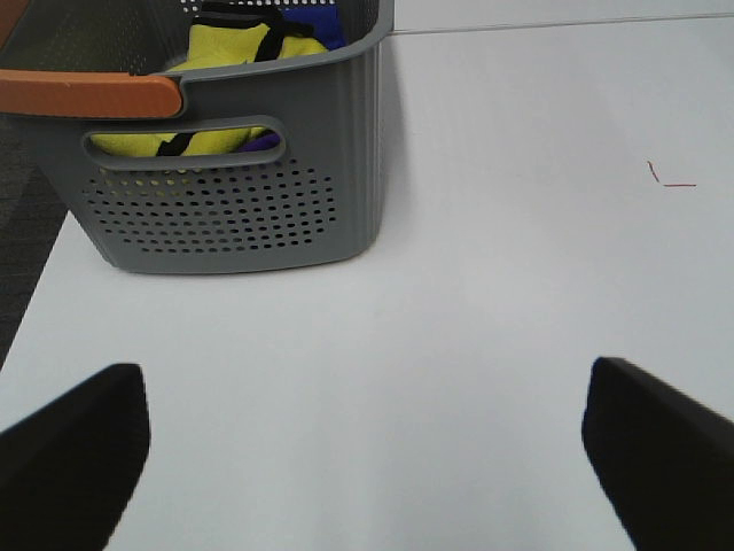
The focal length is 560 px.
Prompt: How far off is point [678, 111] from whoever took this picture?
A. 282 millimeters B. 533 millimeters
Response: B. 533 millimeters

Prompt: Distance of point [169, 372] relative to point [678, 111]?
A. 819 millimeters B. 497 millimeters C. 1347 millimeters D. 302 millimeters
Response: B. 497 millimeters

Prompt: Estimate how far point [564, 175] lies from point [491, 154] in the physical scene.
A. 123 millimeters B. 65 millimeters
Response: B. 65 millimeters

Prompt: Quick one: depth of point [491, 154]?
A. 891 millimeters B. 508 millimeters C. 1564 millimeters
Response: B. 508 millimeters

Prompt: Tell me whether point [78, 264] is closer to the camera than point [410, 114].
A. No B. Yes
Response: B. Yes

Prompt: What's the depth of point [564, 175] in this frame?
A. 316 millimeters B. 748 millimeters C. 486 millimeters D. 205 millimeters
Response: C. 486 millimeters

